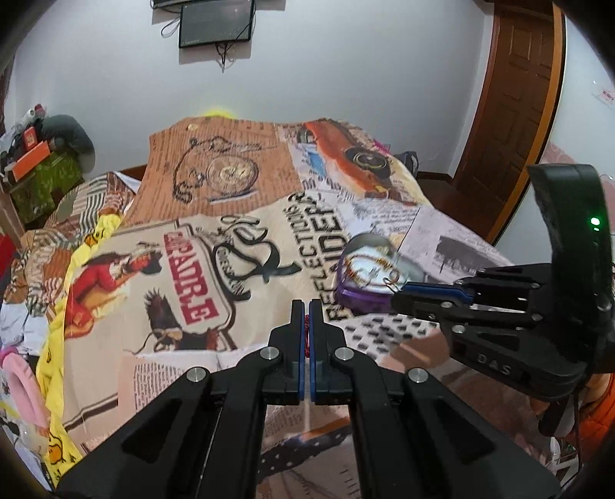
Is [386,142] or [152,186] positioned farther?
[386,142]

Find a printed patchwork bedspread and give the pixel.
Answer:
(231, 215)

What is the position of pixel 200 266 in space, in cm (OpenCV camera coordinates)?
(-12.7, 2.3, 25.7)

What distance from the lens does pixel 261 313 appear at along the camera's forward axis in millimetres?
222

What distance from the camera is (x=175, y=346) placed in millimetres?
178

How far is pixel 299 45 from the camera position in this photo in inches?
38.78

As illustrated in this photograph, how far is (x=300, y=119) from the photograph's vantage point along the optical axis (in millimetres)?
1348

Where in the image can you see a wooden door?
[515,96]

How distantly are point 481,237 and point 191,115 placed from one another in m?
2.125

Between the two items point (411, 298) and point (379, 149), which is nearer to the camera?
point (411, 298)

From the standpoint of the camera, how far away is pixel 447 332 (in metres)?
0.106

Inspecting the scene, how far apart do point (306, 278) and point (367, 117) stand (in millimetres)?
1574

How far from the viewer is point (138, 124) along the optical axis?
1.007 metres

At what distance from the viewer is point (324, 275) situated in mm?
270

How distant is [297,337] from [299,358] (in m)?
0.013

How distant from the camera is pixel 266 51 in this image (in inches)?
38.36

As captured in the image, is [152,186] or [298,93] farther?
[298,93]

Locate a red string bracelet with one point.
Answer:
[306, 334]

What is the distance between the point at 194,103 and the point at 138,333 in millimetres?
1376

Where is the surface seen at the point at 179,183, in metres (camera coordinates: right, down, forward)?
(-0.299, -0.150, 0.478)
